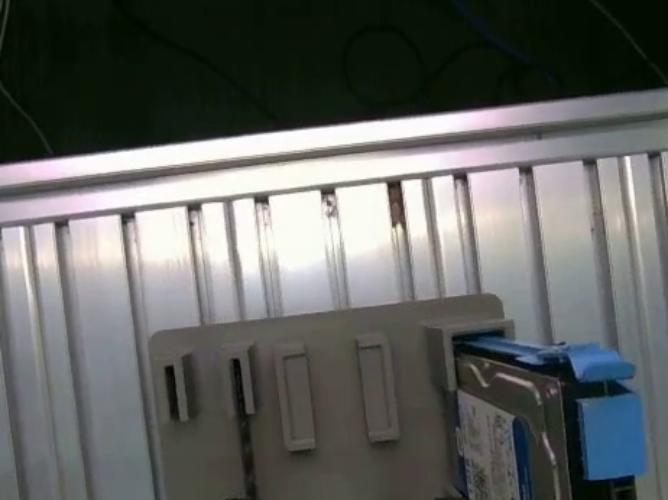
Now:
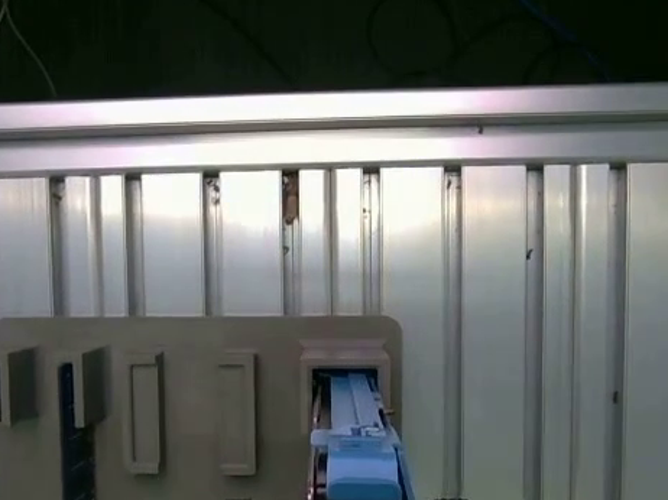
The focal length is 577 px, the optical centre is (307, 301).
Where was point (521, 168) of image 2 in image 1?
[579, 163]
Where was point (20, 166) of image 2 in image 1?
[163, 199]
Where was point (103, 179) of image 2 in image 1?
[235, 204]
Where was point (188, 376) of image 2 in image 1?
[329, 362]
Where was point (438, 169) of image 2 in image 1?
[514, 170]
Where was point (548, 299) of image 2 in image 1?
[613, 266]
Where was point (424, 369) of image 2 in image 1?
[521, 334]
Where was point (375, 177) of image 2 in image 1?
[461, 181]
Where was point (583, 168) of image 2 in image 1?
[627, 159]
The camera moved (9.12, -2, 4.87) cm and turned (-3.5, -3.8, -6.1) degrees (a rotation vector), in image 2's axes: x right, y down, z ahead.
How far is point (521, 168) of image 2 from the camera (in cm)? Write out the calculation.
Same point in image 1: (579, 163)
Lens distortion: small
Without the rotation = (579, 163) rotated by (3.5, 3.8, 6.1) degrees = (648, 153)
Disparity in x = 648 - 521 = 127 px
Pixels from centre = 648 - 307 = 341 px
Depth = (focal length * move right - pixels from centre * move ahead) / disparity = (577 * 9.12 - 341 * 4.87) / 127 = (5262.24 - 1660.67) / 127 = 3601.57 / 127 = 28.4 cm
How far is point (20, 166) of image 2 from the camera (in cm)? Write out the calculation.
Same point in image 1: (163, 199)
Lens distortion: small
Without the rotation = (163, 199) rotated by (3.5, 3.8, 6.1) degrees = (215, 151)
Disparity in x = 215 - 20 = 195 px
Pixels from centre = 215 - 307 = -92 px
Depth = (focal length * move right - pixels from centre * move ahead) / disparity = (577 * 9.12 - (-92) * 4.87) / 195 = (5262.24 - (-448.04)) / 195 = 5710.28 / 195 = 29.3 cm
